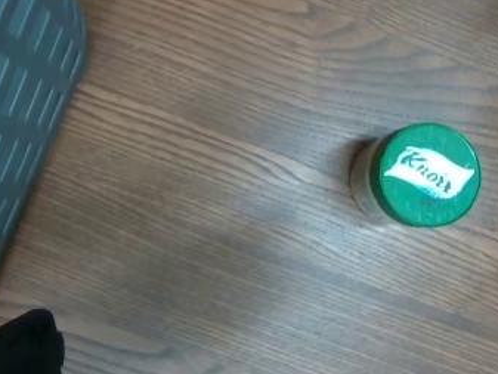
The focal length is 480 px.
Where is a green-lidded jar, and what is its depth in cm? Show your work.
Pixel: (415, 179)
Opposite edges: (415, 124), (415, 226)
Apparent size = 226 - 124 = 102 px
Real size ~ 6.3 cm
Distance from the camera = focal length * real size / apparent size = 480 * 6.3 / 102 = 29.6 cm
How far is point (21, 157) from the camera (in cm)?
28.5
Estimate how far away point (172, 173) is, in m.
0.36
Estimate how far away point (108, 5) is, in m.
0.37
